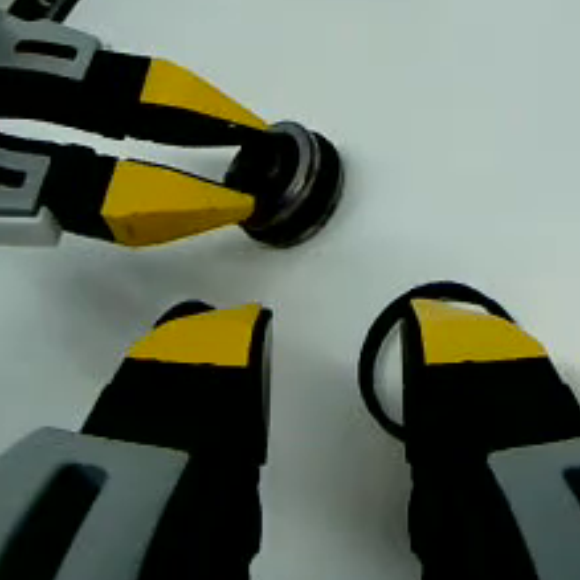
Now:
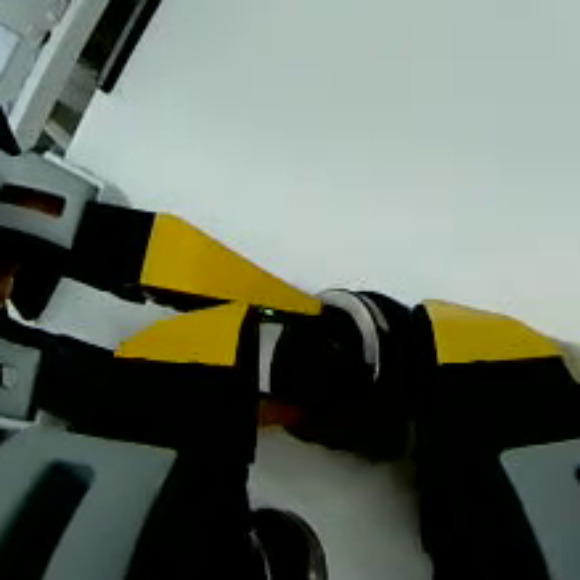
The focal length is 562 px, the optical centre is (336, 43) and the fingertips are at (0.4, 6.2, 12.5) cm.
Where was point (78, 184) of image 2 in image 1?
[86, 38]
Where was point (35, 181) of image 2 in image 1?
[49, 37]
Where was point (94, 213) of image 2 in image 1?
[100, 58]
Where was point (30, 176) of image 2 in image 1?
[44, 34]
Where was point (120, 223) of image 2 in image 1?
[122, 65]
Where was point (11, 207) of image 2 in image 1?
[28, 55]
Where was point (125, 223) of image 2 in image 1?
[127, 64]
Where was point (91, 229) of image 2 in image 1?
[97, 69]
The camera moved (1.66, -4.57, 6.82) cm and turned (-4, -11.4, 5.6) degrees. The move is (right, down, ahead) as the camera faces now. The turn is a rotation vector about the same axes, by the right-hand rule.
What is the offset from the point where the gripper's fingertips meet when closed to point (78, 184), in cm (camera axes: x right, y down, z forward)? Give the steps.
In image 1: (86, 38)
Lens distortion: too large to triangulate
Depth by eye: about 14.2 cm
Right of the camera: about -7.2 cm
Down from the camera: about 3.9 cm
Offset = (right, down, depth) - fingertips = (-7.2, 3.9, 14.2) - (0.4, 6.2, 12.5) = (-7.6, -2.3, 1.7) cm
Between the fingers? no
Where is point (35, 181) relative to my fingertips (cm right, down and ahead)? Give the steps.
In image 1: (49, 37)
Lens distortion: too large to triangulate
Depth by eye: about 14.2 cm
Right of the camera: about -8.7 cm
Down from the camera: about 4.0 cm
Offset = (right, down, depth) - fingertips = (-8.7, 4.0, 14.2) - (0.4, 6.2, 12.5) = (-9.1, -2.2, 1.7) cm
Between the fingers? no
